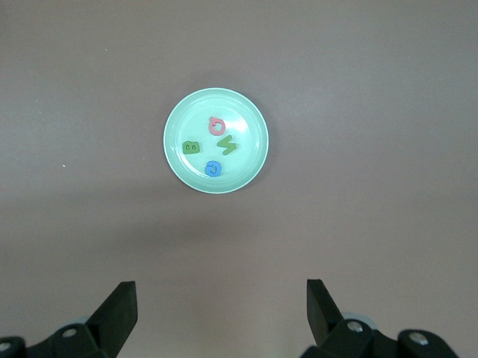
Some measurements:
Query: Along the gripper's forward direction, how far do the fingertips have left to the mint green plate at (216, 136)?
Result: approx. 416 millimeters
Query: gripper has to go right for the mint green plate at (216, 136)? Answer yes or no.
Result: no
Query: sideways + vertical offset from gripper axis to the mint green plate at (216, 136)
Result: left by 32 millimeters, up by 99 millimeters
